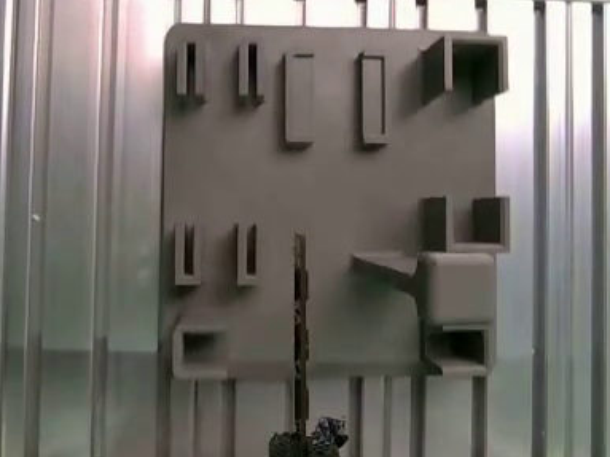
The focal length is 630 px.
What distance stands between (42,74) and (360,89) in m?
0.20

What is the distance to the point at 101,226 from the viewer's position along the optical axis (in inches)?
14.93

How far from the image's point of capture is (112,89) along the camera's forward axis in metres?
0.38

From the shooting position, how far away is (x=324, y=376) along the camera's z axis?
394 millimetres

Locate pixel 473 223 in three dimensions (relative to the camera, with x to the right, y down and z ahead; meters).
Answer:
(0.103, -0.003, 0.398)

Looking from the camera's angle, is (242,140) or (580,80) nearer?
(242,140)

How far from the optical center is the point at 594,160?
0.42 metres

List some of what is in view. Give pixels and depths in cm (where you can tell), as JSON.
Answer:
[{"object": "ram", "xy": [300, 324]}, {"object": "plate", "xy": [328, 174], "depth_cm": 39.0}]

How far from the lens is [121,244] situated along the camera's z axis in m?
0.38

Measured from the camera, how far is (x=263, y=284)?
38.7 cm

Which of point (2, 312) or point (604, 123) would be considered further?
point (604, 123)

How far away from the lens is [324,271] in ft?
1.28

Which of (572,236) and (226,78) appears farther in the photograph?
(572,236)

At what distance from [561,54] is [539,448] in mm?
254

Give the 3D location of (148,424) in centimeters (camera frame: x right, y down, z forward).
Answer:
(-9.6, 11.9, 38.5)

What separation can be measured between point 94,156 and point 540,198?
0.928 ft

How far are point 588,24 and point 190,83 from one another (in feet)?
0.86

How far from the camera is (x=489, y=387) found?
1.354 feet
